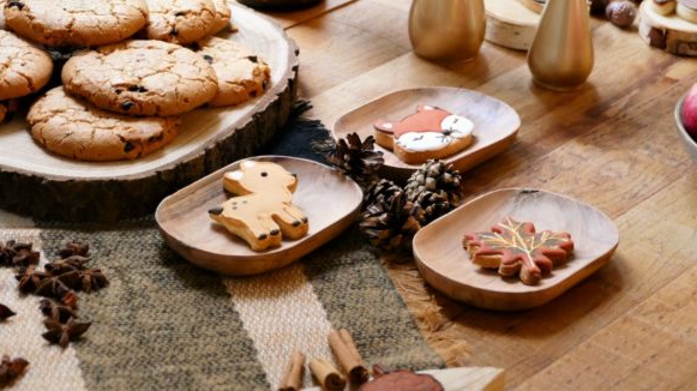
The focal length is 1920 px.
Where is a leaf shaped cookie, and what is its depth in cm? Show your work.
Pixel: (518, 250)
Endpoints: (462, 245), (570, 253)
Span in the image = √((570 − 462)² + (253 − 245)²) = 108 px
Physical span ≈ 6.8 cm
Distance = focal length × physical span / span in the image = 1920 × 6.8 / 108 = 120.9 cm
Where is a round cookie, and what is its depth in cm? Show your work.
Pixel: (140, 78)
Endpoints: (62, 74), (217, 82)
Span in the image = √((217 − 62)² + (82 − 74)²) = 155 px
Physical span ≈ 10.5 cm
Distance = focal length × physical span / span in the image = 1920 × 10.5 / 155 = 130.1 cm
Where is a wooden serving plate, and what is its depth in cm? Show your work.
Pixel: (526, 209)
Endpoints: (415, 262), (617, 233)
Span in the image = √((617 − 415)² + (262 − 233)²) = 204 px
Physical span ≈ 13.0 cm
Distance = focal length × physical span / span in the image = 1920 × 13.0 / 204 = 122.4 cm
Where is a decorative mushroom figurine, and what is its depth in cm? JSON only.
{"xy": [566, 0], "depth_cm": 140.2}
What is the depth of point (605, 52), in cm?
151.3
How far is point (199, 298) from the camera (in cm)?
118.9
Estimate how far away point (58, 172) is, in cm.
124.8
